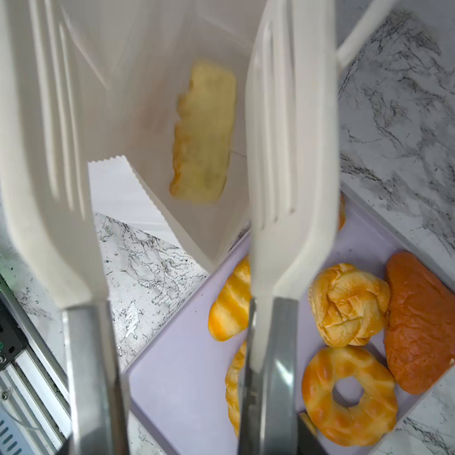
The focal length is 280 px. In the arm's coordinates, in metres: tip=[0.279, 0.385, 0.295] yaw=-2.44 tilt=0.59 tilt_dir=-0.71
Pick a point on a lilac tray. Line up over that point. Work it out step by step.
Lilac tray: at (176, 373)
Going straight down, the gripper lands at: (212, 309)
Gap right in the image: about -0.050 m
Gap up in the image: about -0.081 m
Image right, in the arm's axes = (cos(yaw), sin(yaw)) = (cos(-2.44), sin(-2.44)) = (-0.764, -0.645)
Image up, in the arm's axes = (-sin(yaw), cos(yaw)) = (0.645, -0.764)
Move = gap right * image right + gap up * image up = -0.050 * (-0.764, -0.645) + (-0.081) * (0.645, -0.764) = (-0.014, 0.094) m
Goal = tip + move = (0.279, 0.385) + (-0.014, 0.094) = (0.265, 0.479) m
Distance to move = sqrt((-0.014)^2 + 0.094^2) = 0.095 m
Already lined up (within 0.02 m)? 0.095 >= 0.02, so no
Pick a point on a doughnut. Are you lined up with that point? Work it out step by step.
Doughnut: at (353, 426)
Going straight down, the gripper lands at: (212, 309)
Gap right in the image: about 0.157 m
Gap up in the image: about -0.121 m
Image right, in the arm's axes = (cos(yaw), sin(yaw)) = (cos(-2.44), sin(-2.44)) = (-0.764, -0.645)
Image up, in the arm's axes = (-sin(yaw), cos(yaw)) = (0.645, -0.764)
Move = gap right * image right + gap up * image up = 0.157 * (-0.764, -0.645) + (-0.121) * (0.645, -0.764) = (-0.198, -0.009) m
Goal = tip + move = (0.279, 0.385) + (-0.198, -0.009) = (0.081, 0.376) m
Distance to move = sqrt((-0.198)^2 + (-0.009)^2) = 0.198 m
Lined up (within 0.02 m)? 0.198 >= 0.02, so no
